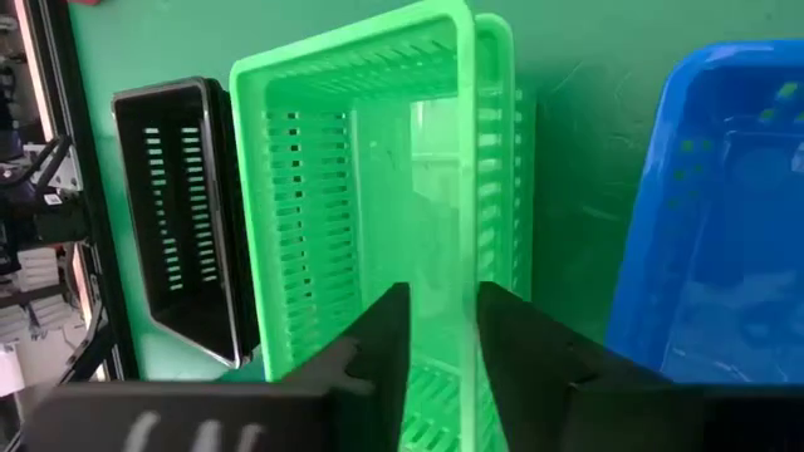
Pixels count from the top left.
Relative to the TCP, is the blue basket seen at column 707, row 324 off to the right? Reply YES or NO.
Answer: YES.
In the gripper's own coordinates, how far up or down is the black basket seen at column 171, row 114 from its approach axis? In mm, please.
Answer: Up 32 millimetres.
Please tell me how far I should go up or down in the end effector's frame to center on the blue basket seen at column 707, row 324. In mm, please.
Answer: Down 20 millimetres.
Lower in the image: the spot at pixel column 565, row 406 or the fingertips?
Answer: The spot at pixel column 565, row 406.
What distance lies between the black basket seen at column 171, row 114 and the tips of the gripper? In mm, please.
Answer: 246 millimetres.
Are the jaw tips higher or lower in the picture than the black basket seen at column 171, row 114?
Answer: Lower.
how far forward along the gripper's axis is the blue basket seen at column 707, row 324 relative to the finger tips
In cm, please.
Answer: 1.8 centimetres.
